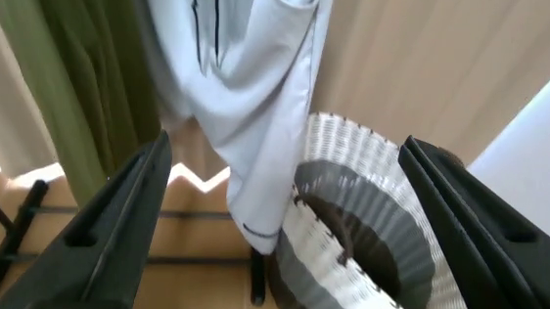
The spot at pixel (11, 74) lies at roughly 754mm from the camera.
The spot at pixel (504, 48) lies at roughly 846mm from the camera.
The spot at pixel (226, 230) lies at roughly 1000mm from the camera.
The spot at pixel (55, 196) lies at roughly 975mm from the camera.
